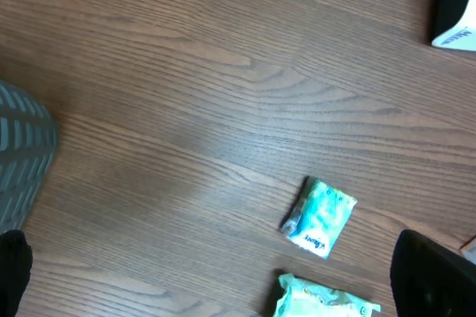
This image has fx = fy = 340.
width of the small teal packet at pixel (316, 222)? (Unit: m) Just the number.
0.053
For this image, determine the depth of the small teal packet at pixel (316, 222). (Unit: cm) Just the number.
35.4
